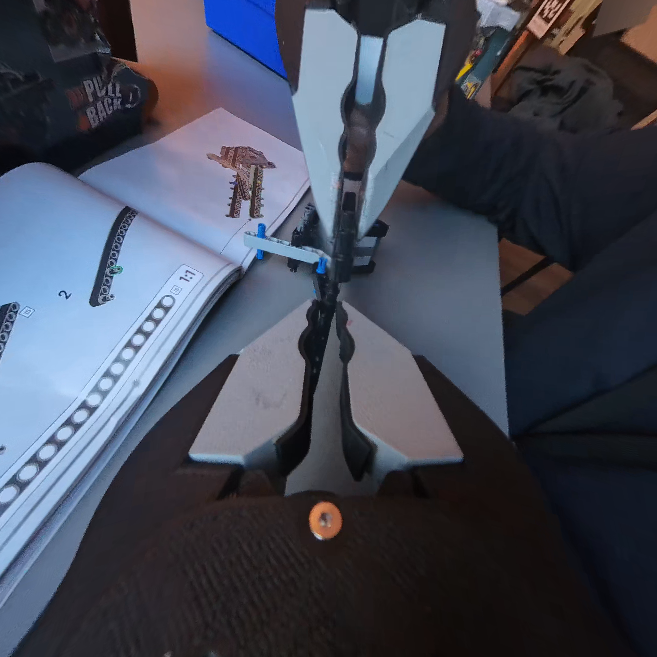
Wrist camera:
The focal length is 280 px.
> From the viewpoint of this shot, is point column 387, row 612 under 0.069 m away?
Yes
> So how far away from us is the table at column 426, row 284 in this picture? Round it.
0.28 m
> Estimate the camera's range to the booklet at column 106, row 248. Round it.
0.15 m
